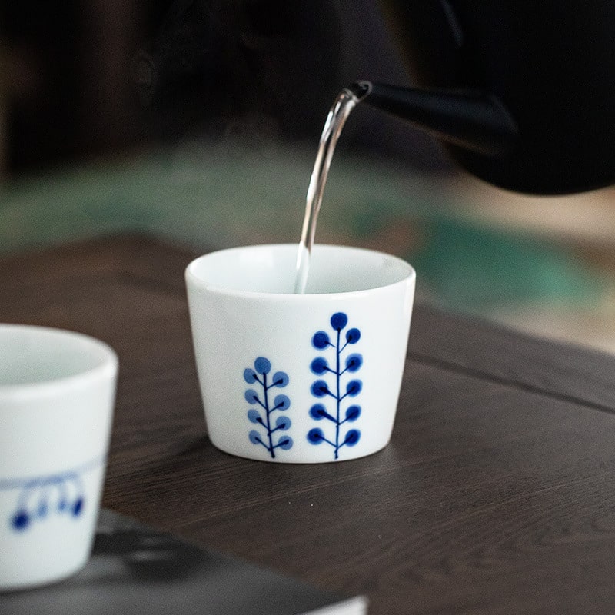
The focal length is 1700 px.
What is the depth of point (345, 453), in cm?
62.9
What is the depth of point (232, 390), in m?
0.627
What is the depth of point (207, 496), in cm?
59.1
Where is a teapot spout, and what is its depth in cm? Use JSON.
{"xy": [447, 114], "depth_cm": 65.2}
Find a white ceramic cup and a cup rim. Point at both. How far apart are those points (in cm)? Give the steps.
White ceramic cup: at (300, 350), depth ~ 61.3 cm
Cup rim: at (294, 296), depth ~ 60.9 cm
Difference across the image ~ 2.0 cm
Depth difference = 61.3 - 60.9 = 0.4 cm
Straight-line distance = sqrt(difference across the image**2 + depth difference**2) = sqrt(2.0**2 + 0.4**2) = 2.0 cm
